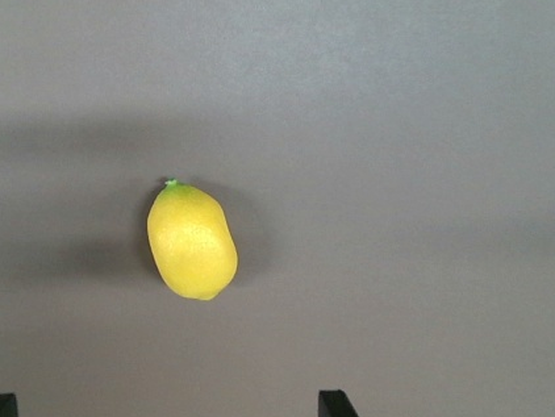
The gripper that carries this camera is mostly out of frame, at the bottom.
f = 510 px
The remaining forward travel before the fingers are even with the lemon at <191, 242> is 19cm.
